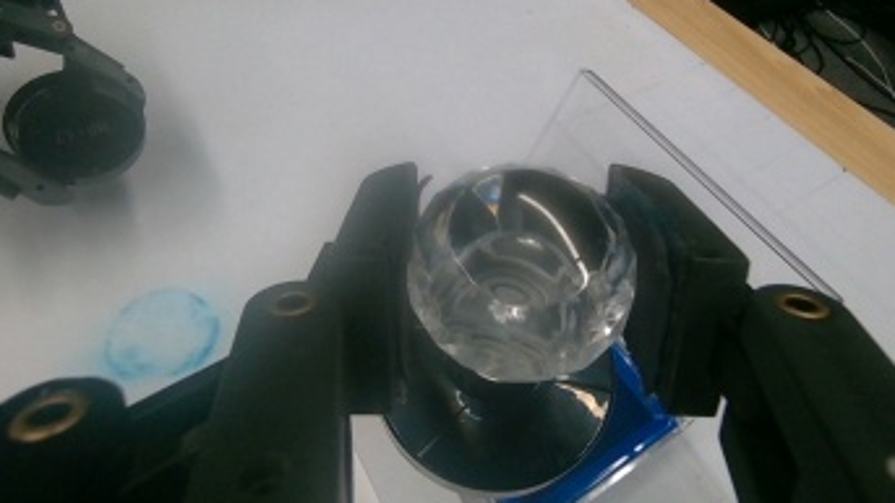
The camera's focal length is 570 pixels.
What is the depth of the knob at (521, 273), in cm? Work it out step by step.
Physical size ≈ 3.4 cm
Edge pixels: (521, 168), (521, 381)
Size in the image = 381 − 168 = 213 px
Depth = focal length × physical size / size in the image = 570 × 3.4 / 213 = 9.1 cm
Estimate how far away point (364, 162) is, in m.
0.331
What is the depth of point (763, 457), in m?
0.066
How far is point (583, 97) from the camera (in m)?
0.255
